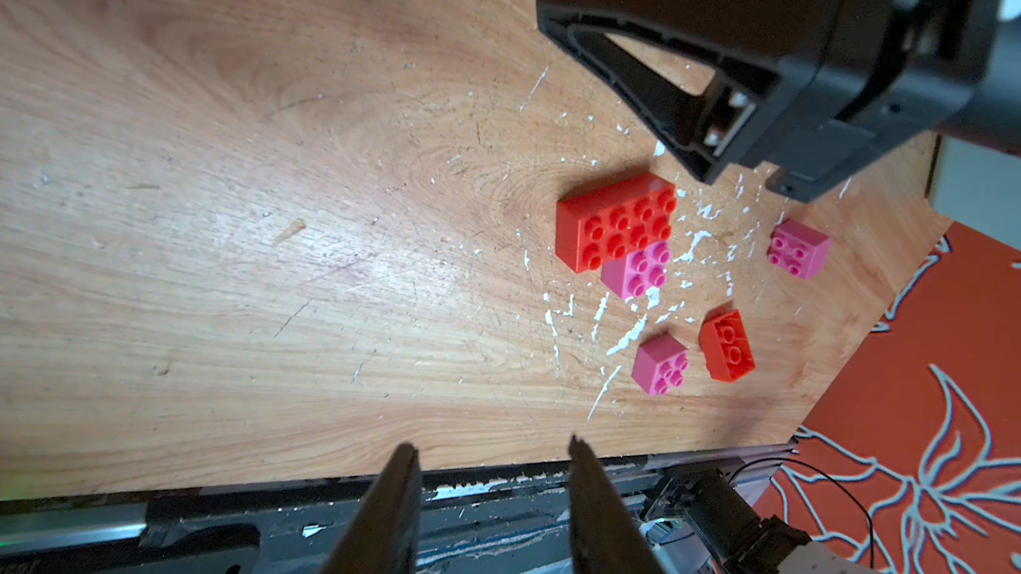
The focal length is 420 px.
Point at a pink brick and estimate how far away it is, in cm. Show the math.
Pixel: (636, 267)
Opposite edges: (607, 287), (668, 260)
Apparent span = √((668 − 607)² + (287 − 260)²) = 67 px
Physical span ≈ 3.6 cm
Distance from the camera = focal length × physical span / apparent span = 420 × 3.6 / 67 = 22.6 cm
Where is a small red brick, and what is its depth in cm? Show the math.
Pixel: (728, 345)
Opposite edges: (703, 353), (748, 340)
Apparent span = √((748 − 703)² + (353 − 340)²) = 47 px
Physical span ≈ 4.0 cm
Distance from the camera = focal length × physical span / apparent span = 420 × 4.0 / 47 = 35.7 cm
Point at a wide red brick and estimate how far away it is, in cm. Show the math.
Pixel: (614, 226)
Opposite edges: (604, 186), (628, 255)
Apparent span = √((628 − 604)² + (255 − 186)²) = 73 px
Physical span ≈ 3.6 cm
Distance from the camera = focal length × physical span / apparent span = 420 × 3.6 / 73 = 20.7 cm
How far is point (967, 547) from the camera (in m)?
0.542
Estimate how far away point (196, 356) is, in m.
0.159
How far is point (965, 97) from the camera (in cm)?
9.4
